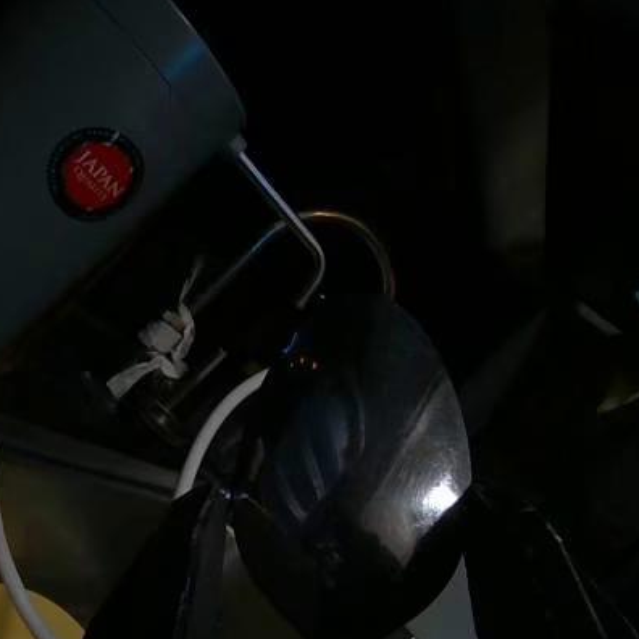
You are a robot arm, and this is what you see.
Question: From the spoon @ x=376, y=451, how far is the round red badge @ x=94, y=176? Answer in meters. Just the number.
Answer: 0.256

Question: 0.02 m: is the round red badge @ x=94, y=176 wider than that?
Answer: yes

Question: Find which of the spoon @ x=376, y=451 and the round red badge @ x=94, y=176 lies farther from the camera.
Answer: round red badge

